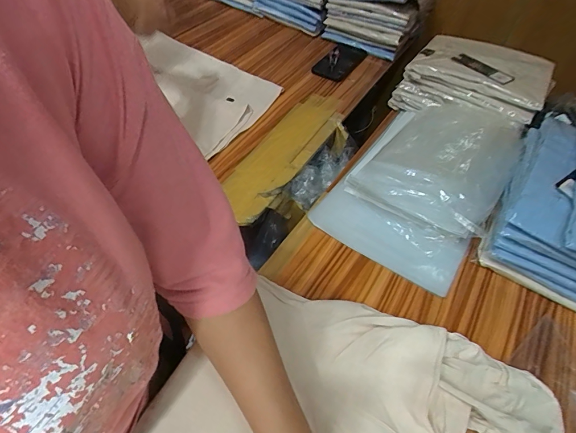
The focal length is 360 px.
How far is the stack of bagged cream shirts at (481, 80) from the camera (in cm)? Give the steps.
Opposite edges: (403, 71), (549, 87)
Actual size ≈ 31.2 cm
Size in the image = √((549 − 403)² + (87 − 71)²) = 147 px
Distance from the camera = focal length × actual size ÷ size in the image = 360 × 31.2 ÷ 147 = 76.4 cm
